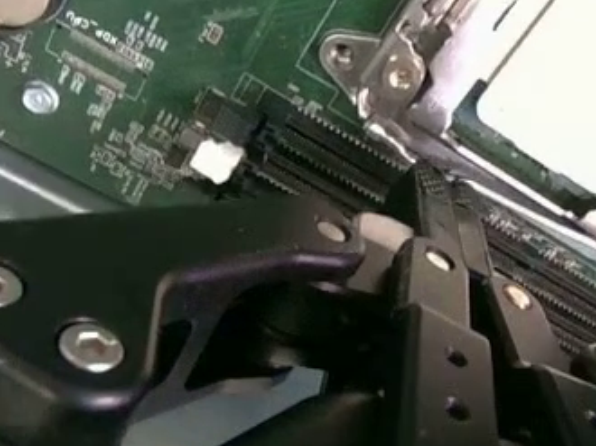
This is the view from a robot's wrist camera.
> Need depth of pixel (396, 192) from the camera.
15.6 cm
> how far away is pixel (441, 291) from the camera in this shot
10.9 cm
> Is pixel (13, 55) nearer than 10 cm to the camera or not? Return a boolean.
false
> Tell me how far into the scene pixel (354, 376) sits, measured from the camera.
10.5 cm
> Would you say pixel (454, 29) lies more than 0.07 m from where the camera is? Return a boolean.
true
